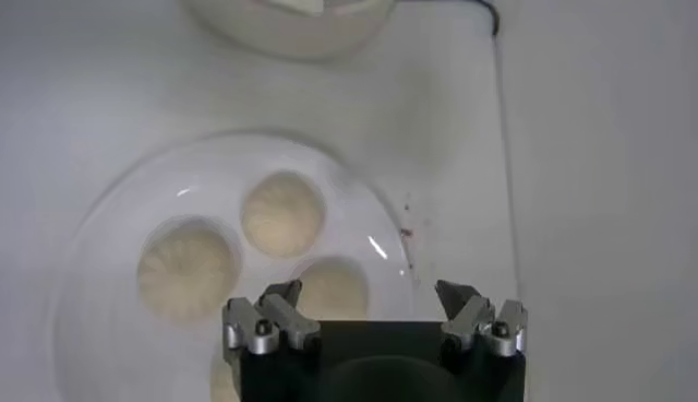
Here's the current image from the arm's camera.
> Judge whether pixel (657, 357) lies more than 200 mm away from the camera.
Yes.
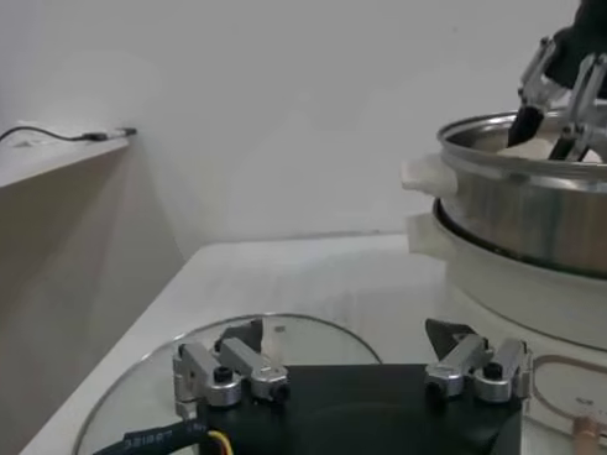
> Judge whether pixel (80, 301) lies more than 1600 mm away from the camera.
No.
